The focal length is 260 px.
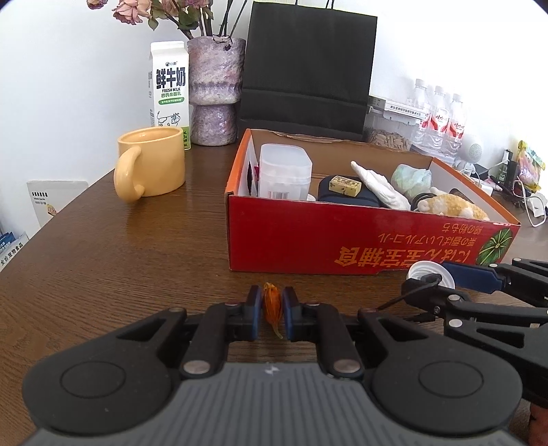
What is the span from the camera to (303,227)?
0.18 metres

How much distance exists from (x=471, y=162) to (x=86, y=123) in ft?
3.77

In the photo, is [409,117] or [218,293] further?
[409,117]

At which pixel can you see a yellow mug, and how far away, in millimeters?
(151, 165), 288 millimeters

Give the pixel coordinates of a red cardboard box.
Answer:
(343, 237)

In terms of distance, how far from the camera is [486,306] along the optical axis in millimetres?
97

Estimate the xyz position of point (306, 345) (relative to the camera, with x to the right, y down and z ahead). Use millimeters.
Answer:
(23, 77, 156)

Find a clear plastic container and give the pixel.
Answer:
[284,172]

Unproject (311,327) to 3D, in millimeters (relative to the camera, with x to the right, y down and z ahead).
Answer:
(15, 38, 93)

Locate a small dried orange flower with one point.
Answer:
[273, 307]

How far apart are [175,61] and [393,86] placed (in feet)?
1.65

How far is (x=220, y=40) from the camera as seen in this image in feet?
1.26

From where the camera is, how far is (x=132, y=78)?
1.722 feet

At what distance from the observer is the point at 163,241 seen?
23.7cm

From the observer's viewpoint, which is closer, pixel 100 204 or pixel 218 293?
pixel 218 293

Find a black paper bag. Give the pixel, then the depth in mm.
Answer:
(305,72), 430 mm

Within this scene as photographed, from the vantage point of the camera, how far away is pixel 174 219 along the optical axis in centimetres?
27.1

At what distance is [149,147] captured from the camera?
0.28m

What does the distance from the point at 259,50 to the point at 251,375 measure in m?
0.52

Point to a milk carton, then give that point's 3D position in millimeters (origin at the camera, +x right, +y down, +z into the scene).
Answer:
[170,93], at (-195, -258, 409)

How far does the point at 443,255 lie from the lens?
0.20 meters

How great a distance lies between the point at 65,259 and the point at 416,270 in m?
0.32

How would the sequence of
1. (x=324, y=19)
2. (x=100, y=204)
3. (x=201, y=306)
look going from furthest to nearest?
(x=324, y=19) > (x=100, y=204) > (x=201, y=306)
